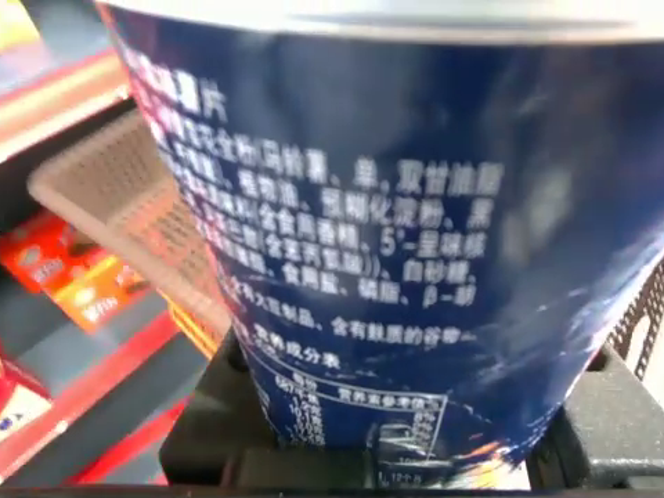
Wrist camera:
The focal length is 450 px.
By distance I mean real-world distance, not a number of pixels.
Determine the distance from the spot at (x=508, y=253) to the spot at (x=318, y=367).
2.7 cm.
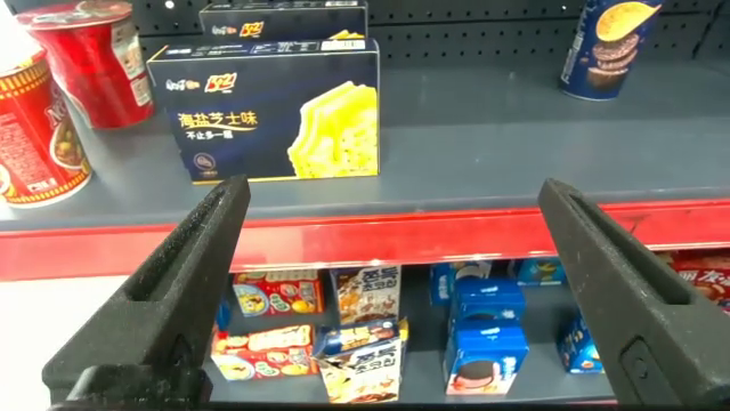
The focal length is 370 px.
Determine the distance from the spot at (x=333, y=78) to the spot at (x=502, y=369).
45.5 cm.
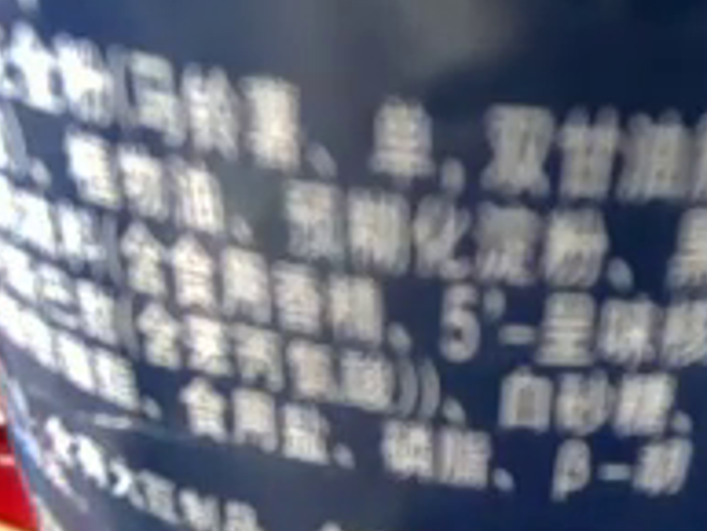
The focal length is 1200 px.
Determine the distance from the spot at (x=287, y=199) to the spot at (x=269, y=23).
0.6 cm.
